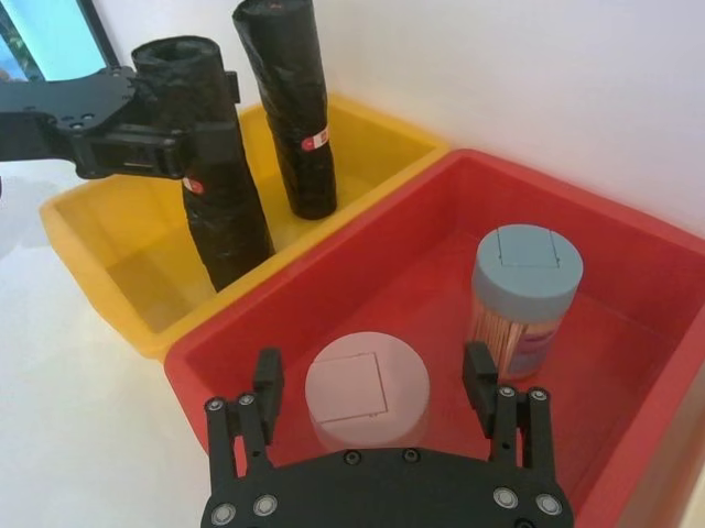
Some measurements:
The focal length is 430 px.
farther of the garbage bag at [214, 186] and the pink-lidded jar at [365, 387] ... The garbage bag
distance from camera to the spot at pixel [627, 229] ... 23.9 cm
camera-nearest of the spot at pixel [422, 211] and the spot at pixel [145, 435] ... The spot at pixel [145, 435]
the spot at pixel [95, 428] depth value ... 25.2 cm
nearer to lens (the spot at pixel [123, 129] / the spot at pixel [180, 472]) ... The spot at pixel [123, 129]
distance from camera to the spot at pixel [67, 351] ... 29.2 cm
